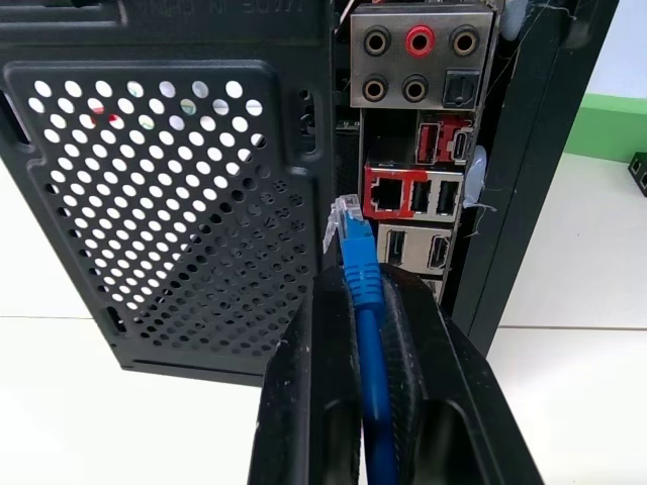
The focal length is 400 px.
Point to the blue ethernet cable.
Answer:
[362, 313]

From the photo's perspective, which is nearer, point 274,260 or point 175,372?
point 274,260

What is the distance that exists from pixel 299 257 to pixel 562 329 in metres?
0.17

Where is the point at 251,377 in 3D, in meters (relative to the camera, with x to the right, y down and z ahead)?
(-0.036, 0.072, 0.212)

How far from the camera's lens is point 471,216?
14.1 cm

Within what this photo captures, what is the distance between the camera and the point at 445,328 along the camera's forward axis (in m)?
0.07

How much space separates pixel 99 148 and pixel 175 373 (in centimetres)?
13.3

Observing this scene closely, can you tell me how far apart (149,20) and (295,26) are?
0.136ft

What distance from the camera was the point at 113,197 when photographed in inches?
5.89

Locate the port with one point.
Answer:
[384,192]

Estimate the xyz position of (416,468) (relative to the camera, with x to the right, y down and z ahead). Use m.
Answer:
(0.015, 0.035, 0.061)

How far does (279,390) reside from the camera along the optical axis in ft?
0.20

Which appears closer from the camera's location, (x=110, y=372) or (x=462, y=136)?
(x=462, y=136)

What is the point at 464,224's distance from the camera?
0.14 m

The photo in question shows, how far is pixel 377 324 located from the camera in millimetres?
78

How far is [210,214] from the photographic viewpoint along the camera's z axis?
149 mm

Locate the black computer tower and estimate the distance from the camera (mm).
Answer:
(171,171), 139 mm

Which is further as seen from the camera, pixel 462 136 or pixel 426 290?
pixel 462 136

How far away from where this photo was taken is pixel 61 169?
14.4cm

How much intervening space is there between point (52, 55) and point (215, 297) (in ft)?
0.35
